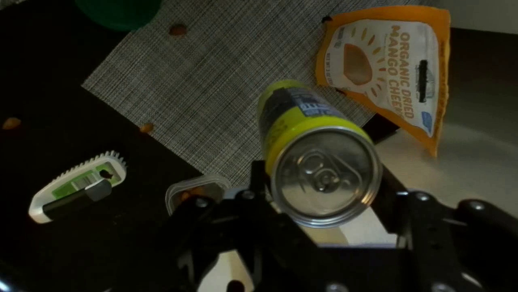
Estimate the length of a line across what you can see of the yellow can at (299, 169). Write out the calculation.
True span ~ 5.5 cm
Edges: (275, 201), (343, 115)
Span in pixels = sqrt((343 - 275)**2 + (201 - 115)**2) = 110 px
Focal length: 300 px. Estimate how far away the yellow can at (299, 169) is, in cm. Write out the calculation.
Distance from the camera = focal length * true span / span in pixels = 300 * 5.5 / 110 = 15.0 cm
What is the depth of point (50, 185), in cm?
34.5
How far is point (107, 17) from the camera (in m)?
0.311
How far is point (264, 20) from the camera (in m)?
0.368
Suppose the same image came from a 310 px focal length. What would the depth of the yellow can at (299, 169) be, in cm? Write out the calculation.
Distance from the camera = focal length * true span / span in pixels = 310 * 5.5 / 110 = 15.5 cm
